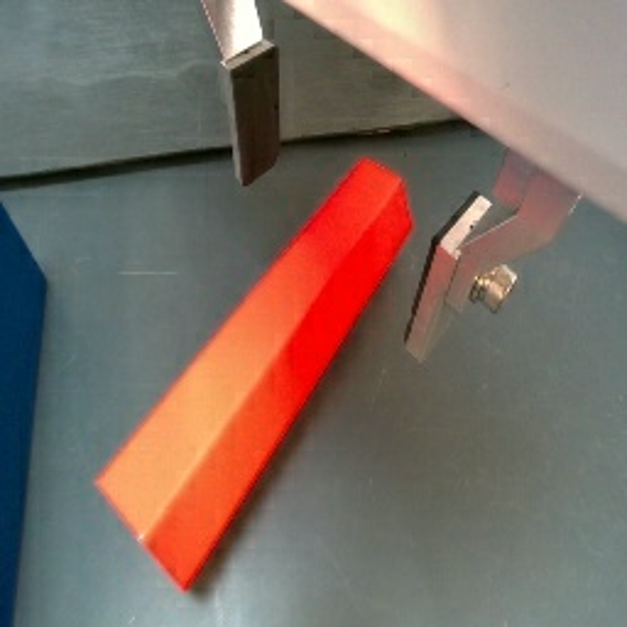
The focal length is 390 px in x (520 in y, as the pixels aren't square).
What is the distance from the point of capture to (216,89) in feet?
0.76

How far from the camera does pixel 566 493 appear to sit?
0.14 metres

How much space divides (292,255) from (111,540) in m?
0.10

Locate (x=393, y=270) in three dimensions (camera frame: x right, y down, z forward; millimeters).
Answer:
(45, -18, 200)

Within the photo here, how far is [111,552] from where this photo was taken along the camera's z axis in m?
0.14

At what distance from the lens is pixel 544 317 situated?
0.610 feet

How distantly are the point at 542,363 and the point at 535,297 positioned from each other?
3.1cm

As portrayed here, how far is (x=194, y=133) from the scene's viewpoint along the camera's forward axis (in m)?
0.23

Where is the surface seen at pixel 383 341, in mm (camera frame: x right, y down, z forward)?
(36, 9, 179)

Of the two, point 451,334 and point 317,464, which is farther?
point 451,334

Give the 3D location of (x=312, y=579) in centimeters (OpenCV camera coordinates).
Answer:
(0.2, 6.8, 13.1)

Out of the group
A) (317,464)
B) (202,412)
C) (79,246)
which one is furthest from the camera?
(79,246)

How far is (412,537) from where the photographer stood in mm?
137

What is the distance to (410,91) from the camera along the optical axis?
0.814 feet

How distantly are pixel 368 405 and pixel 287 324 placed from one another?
49 millimetres

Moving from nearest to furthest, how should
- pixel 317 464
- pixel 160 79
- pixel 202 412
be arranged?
pixel 202 412 → pixel 317 464 → pixel 160 79

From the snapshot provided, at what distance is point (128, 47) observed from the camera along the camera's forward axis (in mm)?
223

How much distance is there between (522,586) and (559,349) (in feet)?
0.28

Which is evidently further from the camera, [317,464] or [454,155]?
[454,155]

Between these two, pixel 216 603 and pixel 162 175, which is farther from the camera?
pixel 162 175

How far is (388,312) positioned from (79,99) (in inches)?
7.90

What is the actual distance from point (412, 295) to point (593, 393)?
0.08 meters

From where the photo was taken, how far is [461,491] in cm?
14.6
